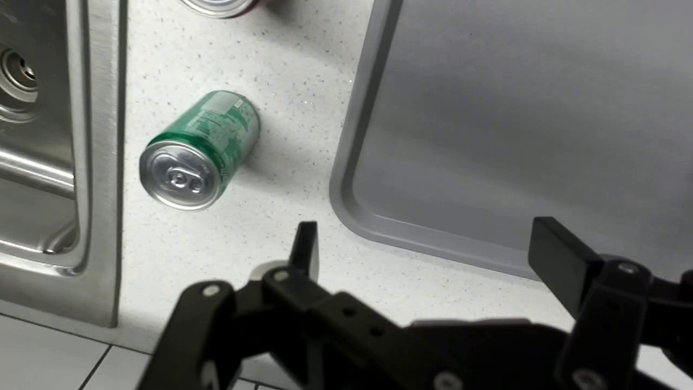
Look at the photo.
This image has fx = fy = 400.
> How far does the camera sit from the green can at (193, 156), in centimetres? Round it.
I'd say 25 centimetres.
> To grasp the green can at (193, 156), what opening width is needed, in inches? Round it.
Around 2 inches, I'd say.
